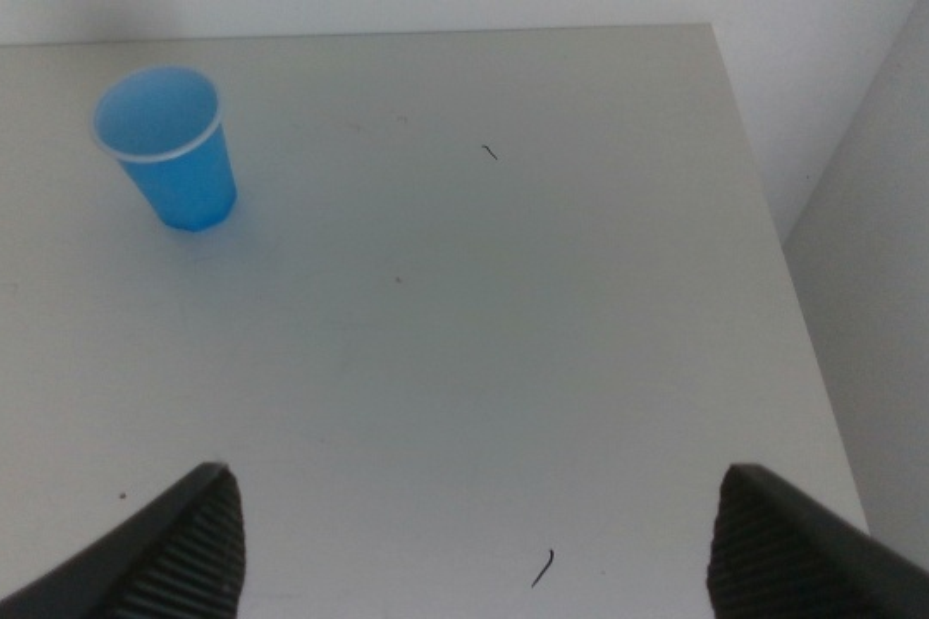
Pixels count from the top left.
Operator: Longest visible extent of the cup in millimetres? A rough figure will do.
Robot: 92
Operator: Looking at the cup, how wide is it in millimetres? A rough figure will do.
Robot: 57
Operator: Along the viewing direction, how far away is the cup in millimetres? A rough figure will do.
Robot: 453
